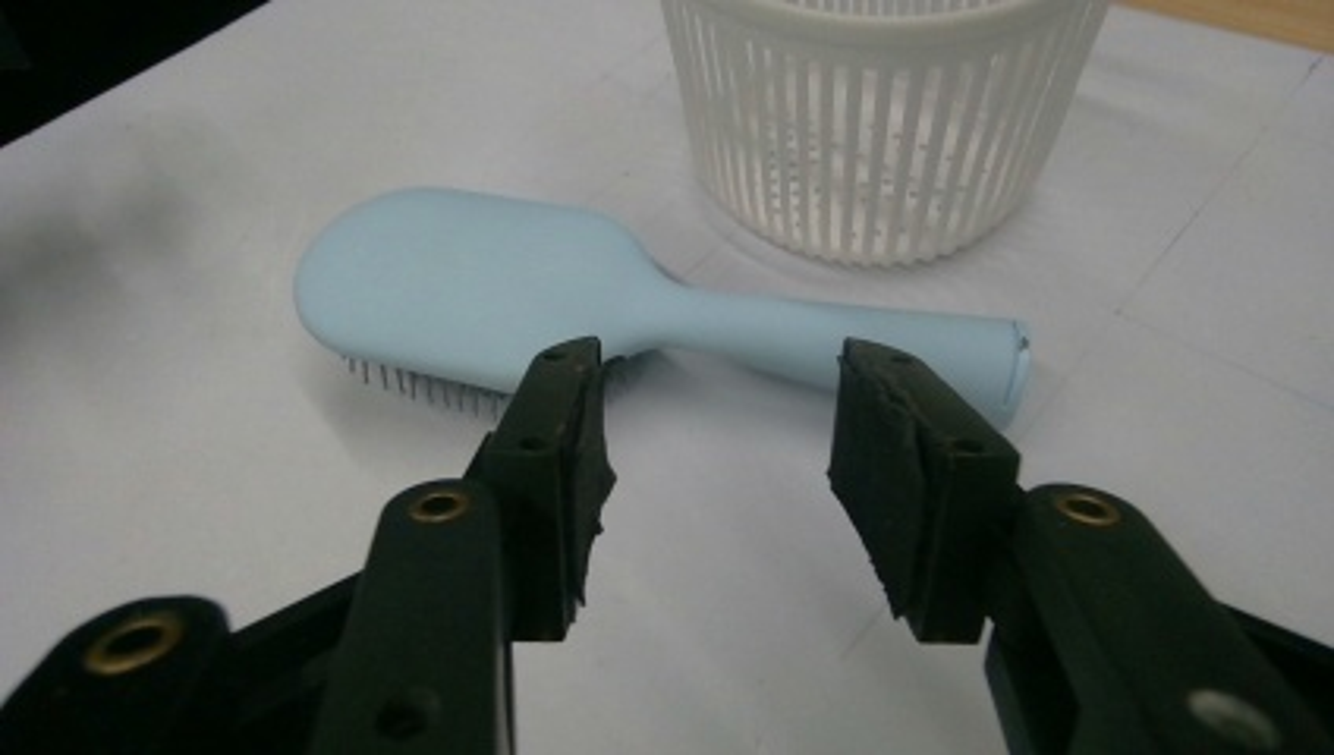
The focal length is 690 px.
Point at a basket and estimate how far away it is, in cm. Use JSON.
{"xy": [876, 108], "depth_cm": 17.1}
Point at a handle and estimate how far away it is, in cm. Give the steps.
Location: (781, 335)
Endpoints: (680, 300), (1024, 377)
Apparent span = sqrt((1024 - 680)^2 + (377 - 300)^2) = 353 px
True span: about 9.3 cm
Distance from the camera = focal length * true span / apparent span = 690 * 9.3 / 353 = 18.2 cm
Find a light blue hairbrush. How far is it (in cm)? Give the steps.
Location: (451, 278)
Endpoints: (301, 263), (1023, 374)
Apparent span = sqrt((1023 - 301)^2 + (374 - 263)^2) = 730 px
True span: about 21.6 cm
Distance from the camera = focal length * true span / apparent span = 690 * 21.6 / 730 = 20.4 cm
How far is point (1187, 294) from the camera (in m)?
0.205
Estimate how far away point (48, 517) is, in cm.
23.6
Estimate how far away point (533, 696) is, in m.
0.175
